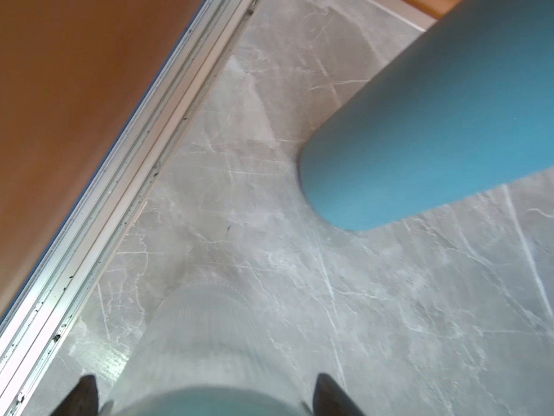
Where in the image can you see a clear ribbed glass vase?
[207,328]

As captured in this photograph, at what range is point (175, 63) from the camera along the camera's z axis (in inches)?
12.51

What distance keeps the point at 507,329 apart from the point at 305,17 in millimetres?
341

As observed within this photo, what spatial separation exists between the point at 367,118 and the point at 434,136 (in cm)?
4.3

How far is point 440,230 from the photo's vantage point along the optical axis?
33.1 centimetres

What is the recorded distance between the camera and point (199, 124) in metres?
0.286

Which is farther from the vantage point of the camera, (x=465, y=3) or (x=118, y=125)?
(x=118, y=125)

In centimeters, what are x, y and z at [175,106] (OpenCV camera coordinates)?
(-10.4, -9.6, 29.4)

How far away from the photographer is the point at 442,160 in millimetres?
170

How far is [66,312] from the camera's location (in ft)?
0.735

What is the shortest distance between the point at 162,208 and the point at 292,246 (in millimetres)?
123

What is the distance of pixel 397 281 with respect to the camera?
1.011 ft

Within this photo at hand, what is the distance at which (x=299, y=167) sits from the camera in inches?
11.96

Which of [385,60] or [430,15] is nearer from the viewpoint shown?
[385,60]

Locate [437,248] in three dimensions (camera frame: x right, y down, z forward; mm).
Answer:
(144, 36, 326)

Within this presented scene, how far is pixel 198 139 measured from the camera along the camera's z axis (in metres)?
0.282

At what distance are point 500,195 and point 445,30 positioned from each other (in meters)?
0.253
